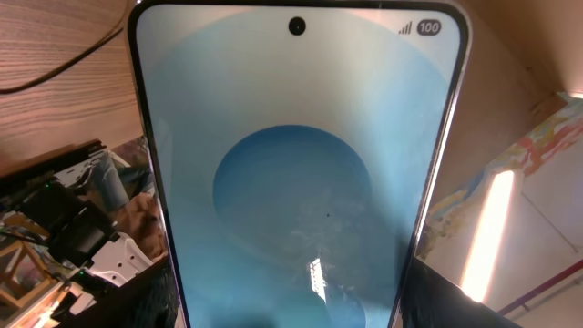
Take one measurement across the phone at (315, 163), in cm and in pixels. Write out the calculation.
True span ≈ 7.2 cm
Edge pixels: (151, 163), (436, 163)
Apparent span = 436 - 151 = 285 px
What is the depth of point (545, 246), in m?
2.155
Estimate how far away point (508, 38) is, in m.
0.707
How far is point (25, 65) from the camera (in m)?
0.292
